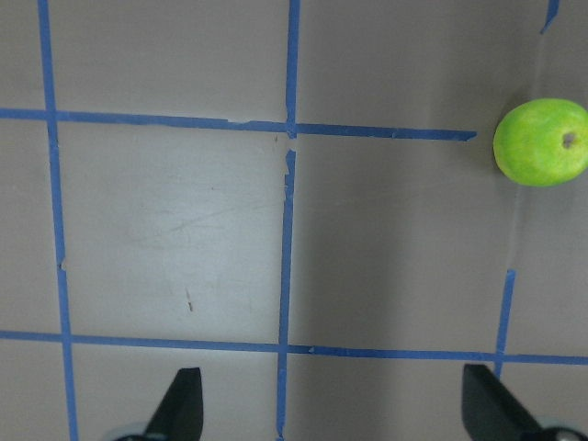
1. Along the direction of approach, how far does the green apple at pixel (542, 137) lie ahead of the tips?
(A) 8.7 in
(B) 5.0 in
A
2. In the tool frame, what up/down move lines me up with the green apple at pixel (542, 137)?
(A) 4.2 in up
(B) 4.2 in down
A
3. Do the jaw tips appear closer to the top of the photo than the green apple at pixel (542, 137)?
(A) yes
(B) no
B
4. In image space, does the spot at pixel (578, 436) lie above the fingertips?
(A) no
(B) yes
A
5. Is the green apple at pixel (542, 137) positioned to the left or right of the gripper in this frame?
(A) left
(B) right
B
